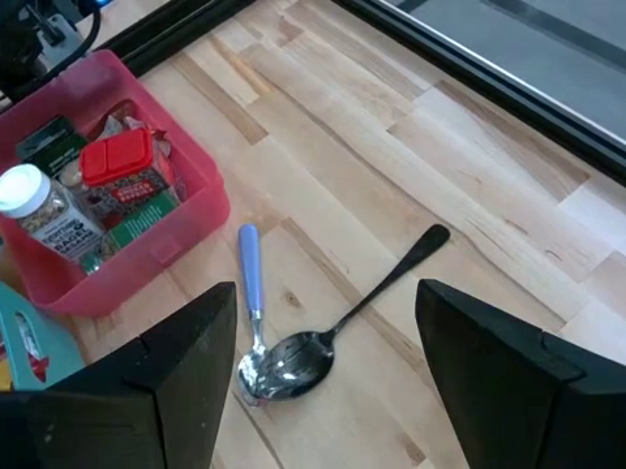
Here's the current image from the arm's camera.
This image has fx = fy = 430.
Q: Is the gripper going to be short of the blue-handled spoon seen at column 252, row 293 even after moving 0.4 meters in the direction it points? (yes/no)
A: No.
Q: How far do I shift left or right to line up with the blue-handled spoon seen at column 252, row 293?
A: I'd say 0.048 meters left.
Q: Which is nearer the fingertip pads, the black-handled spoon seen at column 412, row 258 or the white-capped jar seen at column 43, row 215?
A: The black-handled spoon sits closer.
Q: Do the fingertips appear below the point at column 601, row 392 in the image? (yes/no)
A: No.
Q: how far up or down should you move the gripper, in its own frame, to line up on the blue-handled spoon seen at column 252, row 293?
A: The gripper should go 0.125 meters down.
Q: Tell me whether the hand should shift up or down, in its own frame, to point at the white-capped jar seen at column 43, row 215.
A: Shift down.
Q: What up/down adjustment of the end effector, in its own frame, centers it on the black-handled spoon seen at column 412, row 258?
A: Shift 0.093 meters down.
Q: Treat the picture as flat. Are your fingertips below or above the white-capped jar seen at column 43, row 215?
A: The fingertips appear below the white-capped jar seen at column 43, row 215 in the picture.
